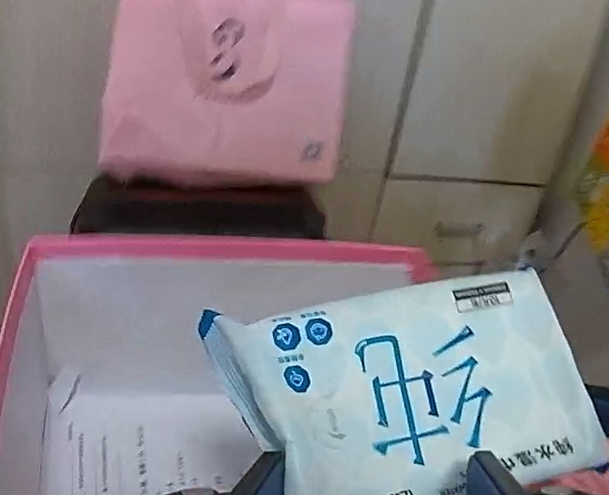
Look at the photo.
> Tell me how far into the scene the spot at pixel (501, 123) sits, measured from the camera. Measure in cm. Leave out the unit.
106.2
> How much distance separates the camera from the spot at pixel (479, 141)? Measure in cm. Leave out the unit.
107.2
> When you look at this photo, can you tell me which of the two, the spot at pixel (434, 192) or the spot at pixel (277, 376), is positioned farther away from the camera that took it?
spot at pixel (434, 192)
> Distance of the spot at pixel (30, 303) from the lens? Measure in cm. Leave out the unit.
26.2
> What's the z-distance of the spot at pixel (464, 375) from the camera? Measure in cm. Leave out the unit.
16.5
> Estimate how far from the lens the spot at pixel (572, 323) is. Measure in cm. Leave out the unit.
107.3
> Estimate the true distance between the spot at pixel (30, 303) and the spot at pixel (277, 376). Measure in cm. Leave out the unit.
16.2
